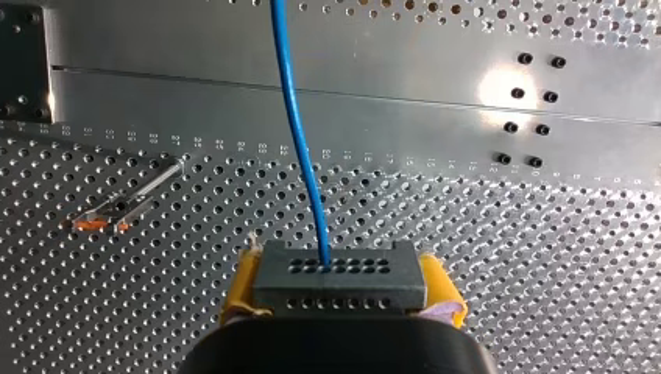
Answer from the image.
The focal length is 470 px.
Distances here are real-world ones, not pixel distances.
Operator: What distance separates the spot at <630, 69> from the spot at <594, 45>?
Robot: Approximately 0.041 meters
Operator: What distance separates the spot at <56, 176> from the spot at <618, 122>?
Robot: Approximately 0.526 meters
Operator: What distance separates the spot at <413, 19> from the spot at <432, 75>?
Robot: Approximately 0.050 meters
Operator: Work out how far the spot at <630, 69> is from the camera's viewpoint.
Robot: Approximately 0.420 meters
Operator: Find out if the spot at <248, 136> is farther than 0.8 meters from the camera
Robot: Nope
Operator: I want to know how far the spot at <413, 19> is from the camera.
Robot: Approximately 0.406 meters
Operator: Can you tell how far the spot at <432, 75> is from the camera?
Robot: Approximately 0.420 meters
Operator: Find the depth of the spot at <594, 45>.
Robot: Approximately 0.413 meters
